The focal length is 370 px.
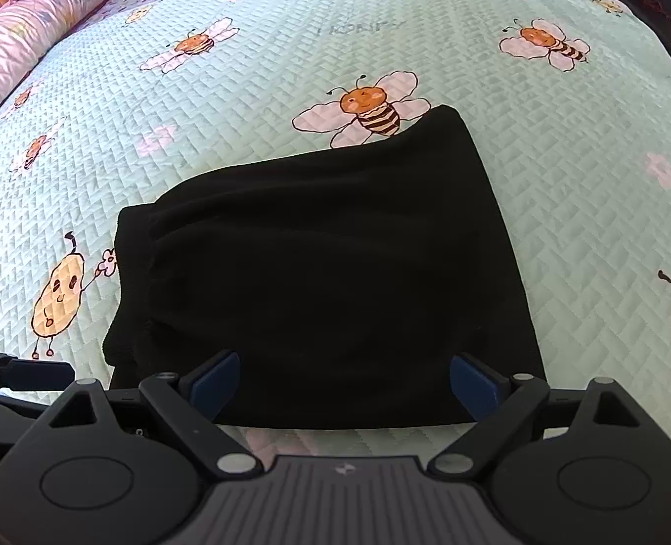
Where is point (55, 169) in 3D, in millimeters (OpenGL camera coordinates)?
(-396, 143, -395)

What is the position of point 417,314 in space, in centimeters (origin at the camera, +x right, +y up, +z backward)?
(4.8, -2.5, -21.6)

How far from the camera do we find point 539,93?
33.8 centimetres

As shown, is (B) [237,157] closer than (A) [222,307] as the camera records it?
No

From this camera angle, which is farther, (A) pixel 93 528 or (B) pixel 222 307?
(B) pixel 222 307

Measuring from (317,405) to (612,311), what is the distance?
219 millimetres

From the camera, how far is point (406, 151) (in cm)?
28.3

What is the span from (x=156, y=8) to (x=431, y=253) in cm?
96.1

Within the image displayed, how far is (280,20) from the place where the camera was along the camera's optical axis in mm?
495

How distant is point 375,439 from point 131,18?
3.535 feet

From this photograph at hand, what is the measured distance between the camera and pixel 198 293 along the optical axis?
221mm

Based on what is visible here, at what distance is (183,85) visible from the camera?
16.92 inches

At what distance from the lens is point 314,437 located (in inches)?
8.12

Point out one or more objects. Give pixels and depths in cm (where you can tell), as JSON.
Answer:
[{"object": "bedspread", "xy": [569, 184], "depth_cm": 27.3}, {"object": "rolled floral quilt", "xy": [5, 40]}]

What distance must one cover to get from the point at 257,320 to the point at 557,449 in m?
0.182

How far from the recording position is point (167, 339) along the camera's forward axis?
21.1 cm

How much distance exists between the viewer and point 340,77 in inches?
14.89

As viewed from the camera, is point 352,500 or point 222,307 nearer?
point 352,500
